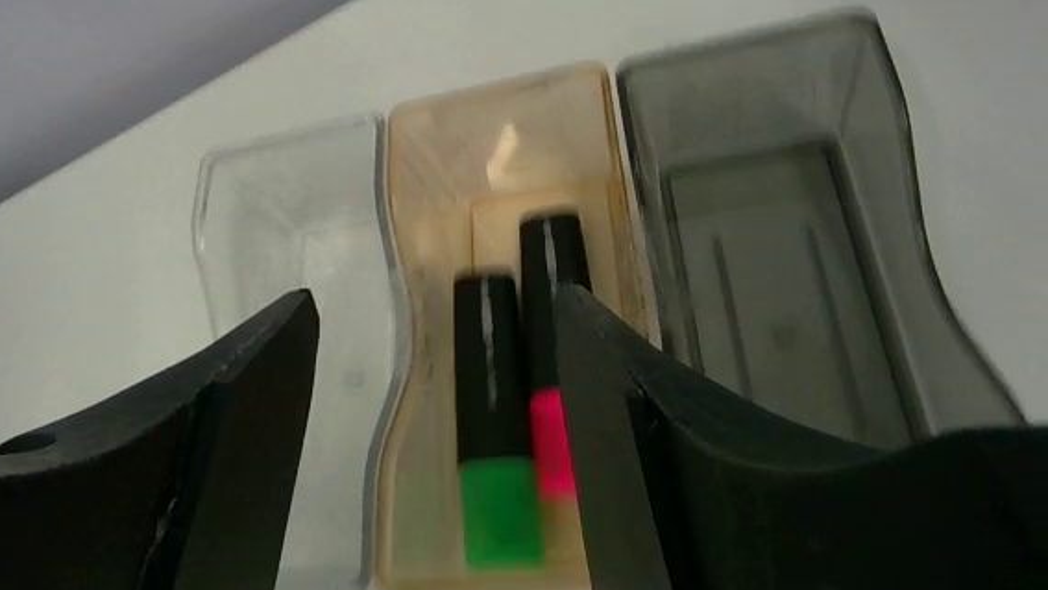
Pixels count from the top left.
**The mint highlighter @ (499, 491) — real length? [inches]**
It's about 3.8 inches long.

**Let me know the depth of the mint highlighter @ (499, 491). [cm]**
22.7 centimeters, roughly.

